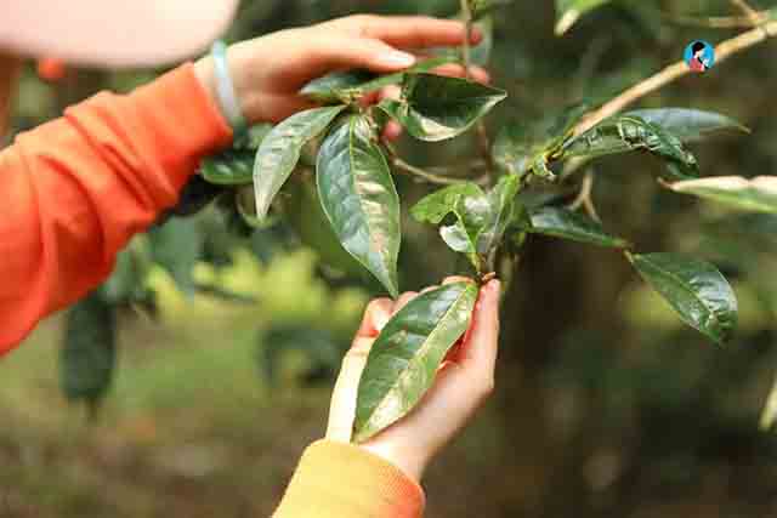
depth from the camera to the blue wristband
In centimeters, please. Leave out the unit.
105.3
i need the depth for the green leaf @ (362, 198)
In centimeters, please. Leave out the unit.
83.0
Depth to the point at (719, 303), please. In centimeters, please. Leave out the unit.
84.6
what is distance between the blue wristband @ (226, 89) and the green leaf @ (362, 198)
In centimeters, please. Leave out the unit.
25.5
